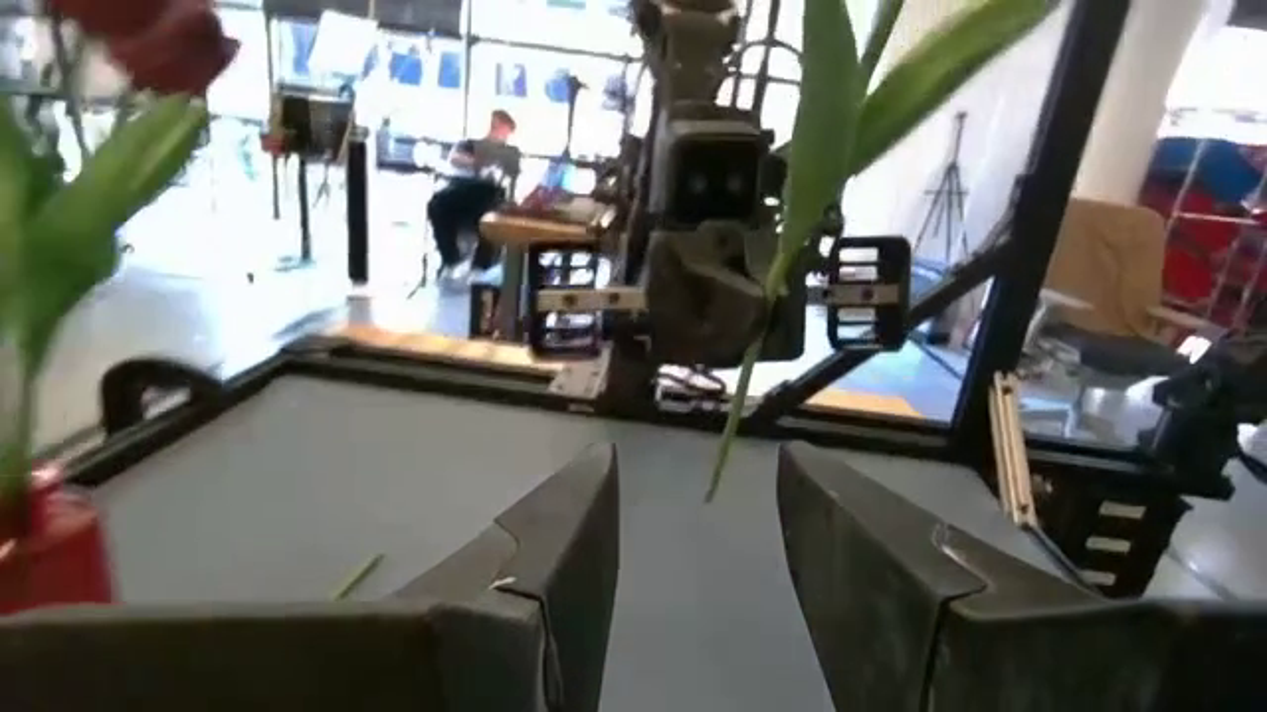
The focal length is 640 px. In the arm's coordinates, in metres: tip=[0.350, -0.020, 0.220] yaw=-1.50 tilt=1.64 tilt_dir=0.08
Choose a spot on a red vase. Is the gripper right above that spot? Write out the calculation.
Red vase: at (54, 562)
Going straight down, the gripper lands: below the image
Gap right in the image ≈ -0.214 m
Gap up in the image ≈ 0.106 m
Image right, in the arm's axes = (cos(yaw), sin(yaw)) = (cos(-1.50), sin(-1.50)) = (0.071, -0.997)
Image up, in the arm's axes = (-sin(yaw), cos(yaw)) = (0.997, 0.071)
Move = gap right · image right + gap up · image up = -0.214 · (0.071, -0.997) + 0.106 · (0.997, 0.071) = (0.090, 0.221) m
Target = tip + move = (0.350, -0.020) + (0.090, 0.221) = (0.440, 0.201) m
Distance to move = √(0.090² + 0.221²) = 0.239 m
Lined up (within 0.02 m)? 0.239 ≥ 0.02, so no
